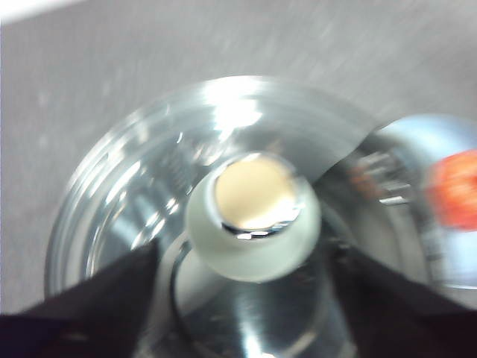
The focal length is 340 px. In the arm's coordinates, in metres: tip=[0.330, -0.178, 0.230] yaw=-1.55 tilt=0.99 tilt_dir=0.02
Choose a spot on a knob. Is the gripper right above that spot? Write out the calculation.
Knob: at (253, 216)
Where the gripper would land: (245, 351)
Gap right in the picture ≈ 0.005 m
Gap up in the picture ≈ 0.028 m
Picture right, in the arm's axes = (cos(yaw), sin(yaw)) = (cos(-1.55), sin(-1.55)) = (0.021, -1.000)
Picture up, in the arm's axes = (-sin(yaw), cos(yaw)) = (1.000, 0.021)
Move = gap right × picture right + gap up × picture up = 0.005 × (0.021, -1.000) + 0.028 × (1.000, 0.021) = (0.028, -0.004) m
Target = tip + move = (0.330, -0.178) + (0.028, -0.004) = (0.358, -0.182) m
Length of the move = √(0.028² + (-0.004)²) = 0.028 m
Lined up (within 0.02 m)? 0.028 ≥ 0.02, so no
